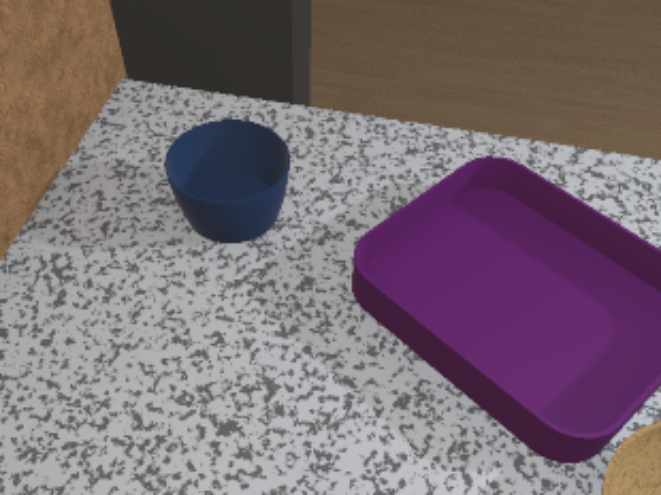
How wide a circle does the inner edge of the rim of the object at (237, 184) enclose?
Around 120 mm.
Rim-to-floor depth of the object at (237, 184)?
Around 65 mm.
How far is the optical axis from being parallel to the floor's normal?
Around 42 deg.
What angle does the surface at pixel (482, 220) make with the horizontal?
Around 0 deg.
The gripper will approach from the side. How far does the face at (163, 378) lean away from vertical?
Around 90 deg.
